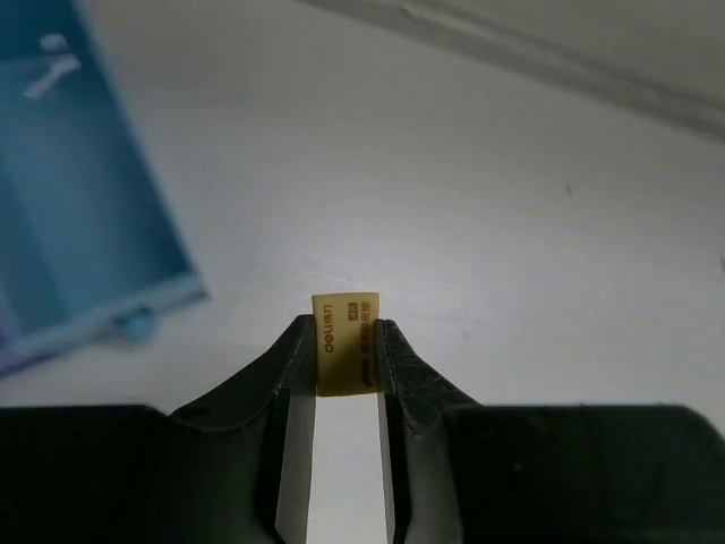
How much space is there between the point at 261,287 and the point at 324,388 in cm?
14.2

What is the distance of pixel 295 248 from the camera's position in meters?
0.279

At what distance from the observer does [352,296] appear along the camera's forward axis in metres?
0.144

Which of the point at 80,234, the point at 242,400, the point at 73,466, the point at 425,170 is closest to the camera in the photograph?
the point at 73,466

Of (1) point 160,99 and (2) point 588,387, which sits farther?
(2) point 588,387

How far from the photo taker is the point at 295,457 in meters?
0.100

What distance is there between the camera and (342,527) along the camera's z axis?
0.261 metres

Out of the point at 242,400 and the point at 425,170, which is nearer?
the point at 242,400

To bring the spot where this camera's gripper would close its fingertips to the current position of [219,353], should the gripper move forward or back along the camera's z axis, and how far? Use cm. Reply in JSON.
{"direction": "forward", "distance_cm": 10.8}

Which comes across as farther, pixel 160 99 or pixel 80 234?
pixel 160 99

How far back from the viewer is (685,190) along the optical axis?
1.242 feet

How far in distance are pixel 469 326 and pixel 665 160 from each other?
243 mm

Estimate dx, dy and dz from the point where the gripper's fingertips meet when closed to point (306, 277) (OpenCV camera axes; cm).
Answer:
(-3.1, -1.7, 12.9)

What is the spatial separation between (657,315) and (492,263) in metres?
0.151

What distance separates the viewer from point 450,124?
32.5 cm

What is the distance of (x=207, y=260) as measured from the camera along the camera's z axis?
26.4cm

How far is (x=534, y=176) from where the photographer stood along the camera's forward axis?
0.337m

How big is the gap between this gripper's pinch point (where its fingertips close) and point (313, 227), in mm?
146

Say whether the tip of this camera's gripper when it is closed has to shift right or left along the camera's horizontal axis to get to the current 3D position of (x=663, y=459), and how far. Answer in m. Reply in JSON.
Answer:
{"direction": "right", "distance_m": 0.027}

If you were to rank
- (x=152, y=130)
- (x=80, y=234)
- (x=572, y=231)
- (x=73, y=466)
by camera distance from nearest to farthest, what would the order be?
(x=73, y=466), (x=80, y=234), (x=152, y=130), (x=572, y=231)

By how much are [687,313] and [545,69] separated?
0.754ft

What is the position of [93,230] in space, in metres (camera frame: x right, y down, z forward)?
(-0.151, -0.026, 0.244)

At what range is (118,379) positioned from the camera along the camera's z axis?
0.792ft

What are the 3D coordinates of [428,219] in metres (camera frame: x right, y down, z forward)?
(0.044, -0.041, 0.307)

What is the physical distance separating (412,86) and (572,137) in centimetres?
13.9

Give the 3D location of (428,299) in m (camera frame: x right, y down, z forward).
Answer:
(0.042, 0.014, 0.298)

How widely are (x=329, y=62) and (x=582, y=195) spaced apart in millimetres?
218
